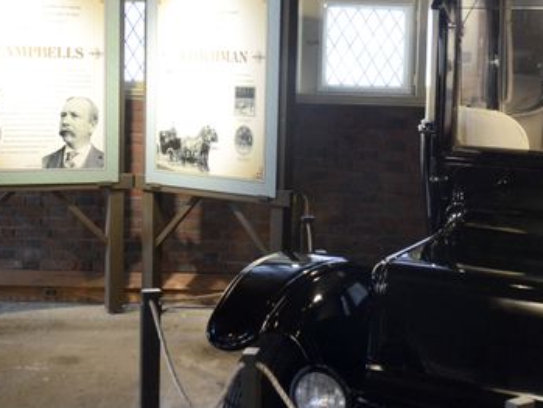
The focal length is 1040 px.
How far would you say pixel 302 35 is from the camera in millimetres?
6846

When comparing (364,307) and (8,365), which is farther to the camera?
(8,365)

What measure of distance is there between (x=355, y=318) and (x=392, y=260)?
17.7 inches

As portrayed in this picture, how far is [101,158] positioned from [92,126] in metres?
0.19

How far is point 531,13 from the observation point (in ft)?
11.4

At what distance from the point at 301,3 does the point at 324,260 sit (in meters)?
3.63

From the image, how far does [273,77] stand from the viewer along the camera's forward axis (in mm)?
5705

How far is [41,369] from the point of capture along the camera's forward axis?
533cm

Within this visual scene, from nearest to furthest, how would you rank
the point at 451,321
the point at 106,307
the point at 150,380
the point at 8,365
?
the point at 451,321, the point at 150,380, the point at 8,365, the point at 106,307

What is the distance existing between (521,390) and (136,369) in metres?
2.87

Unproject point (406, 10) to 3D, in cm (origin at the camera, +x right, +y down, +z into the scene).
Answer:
(89, -128, 679)

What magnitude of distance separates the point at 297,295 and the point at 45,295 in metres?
3.89

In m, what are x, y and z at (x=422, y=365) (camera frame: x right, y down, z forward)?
(0.43, 0.46, 2.91)

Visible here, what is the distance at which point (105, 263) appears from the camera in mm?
7027

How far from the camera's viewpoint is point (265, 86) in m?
5.77

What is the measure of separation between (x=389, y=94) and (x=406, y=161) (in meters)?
0.46

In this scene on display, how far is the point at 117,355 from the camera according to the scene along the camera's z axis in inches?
220

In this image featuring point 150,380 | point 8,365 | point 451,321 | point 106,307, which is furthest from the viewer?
point 106,307

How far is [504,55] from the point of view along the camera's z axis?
3592 millimetres

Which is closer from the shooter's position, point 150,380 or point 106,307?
point 150,380

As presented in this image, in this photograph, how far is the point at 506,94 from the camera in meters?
3.62

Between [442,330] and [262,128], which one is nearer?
[442,330]

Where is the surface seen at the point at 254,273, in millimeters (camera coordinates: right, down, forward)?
(-53, 227, 3442)
